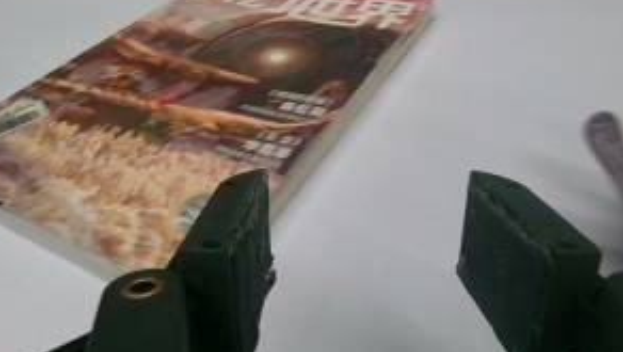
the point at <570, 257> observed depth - 0.07 m
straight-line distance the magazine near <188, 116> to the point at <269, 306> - 0.12 m
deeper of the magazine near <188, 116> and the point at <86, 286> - the magazine near <188, 116>
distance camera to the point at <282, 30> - 0.31 m
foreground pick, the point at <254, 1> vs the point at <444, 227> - the point at <444, 227>
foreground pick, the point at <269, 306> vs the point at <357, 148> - the point at <269, 306>
